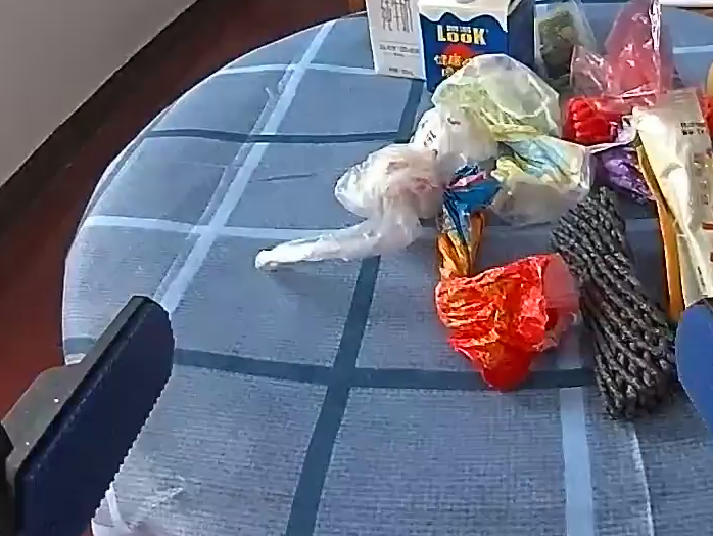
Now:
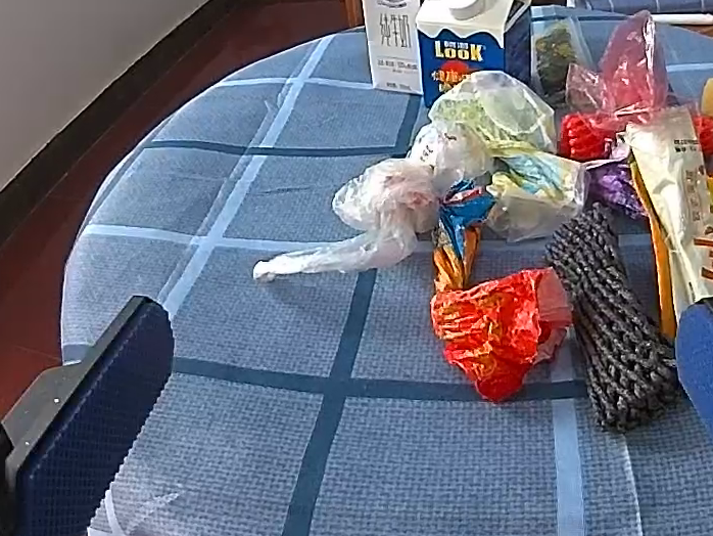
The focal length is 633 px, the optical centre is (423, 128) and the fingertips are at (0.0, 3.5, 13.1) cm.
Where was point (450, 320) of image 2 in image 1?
[456, 308]
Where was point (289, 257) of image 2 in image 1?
[292, 245]
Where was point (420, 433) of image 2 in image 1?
[425, 422]
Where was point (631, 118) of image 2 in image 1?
[637, 100]
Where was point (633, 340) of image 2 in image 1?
[642, 327]
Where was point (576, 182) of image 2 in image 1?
[582, 166]
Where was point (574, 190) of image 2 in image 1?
[580, 174]
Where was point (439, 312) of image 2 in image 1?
[444, 299]
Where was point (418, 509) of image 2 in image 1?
[424, 501]
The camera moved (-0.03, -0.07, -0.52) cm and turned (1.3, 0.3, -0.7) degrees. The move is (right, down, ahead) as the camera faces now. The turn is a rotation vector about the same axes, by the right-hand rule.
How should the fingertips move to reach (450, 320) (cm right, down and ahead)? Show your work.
In image 1: (456, 308)
Lens distortion: small
With the camera's turn undone = (456, 308) rotated by (-1.3, -0.3, 0.7) degrees = (451, 324)
Shift in y = 324 − 320 = 4 px, too small to triangulate
Estimated depth ≈ 29.3 cm
Right of the camera ≈ 1.3 cm
Down from the camera ≈ 9.2 cm
From the fingertips = (right, down, depth) − fingertips = (1.3, 9.2, 29.3) − (0.0, 3.5, 13.1) = (1.3, 5.7, 16.2) cm
Between the fingers? no
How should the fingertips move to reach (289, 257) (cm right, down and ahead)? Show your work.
In image 1: (292, 245)
Lens distortion: small
With the camera's turn undone = (292, 245) rotated by (-1.3, -0.3, 0.7) degrees = (286, 258)
Shift in x = 286 − 289 = -3 px, too small to triangulate
Estimated depth ≈ 33.3 cm
Right of the camera ≈ -7.3 cm
Down from the camera ≈ 7.0 cm
From the fingertips = (right, down, depth) − fingertips = (-7.3, 7.0, 33.3) − (0.0, 3.5, 13.1) = (-7.3, 3.5, 20.2) cm
Between the fingers? no
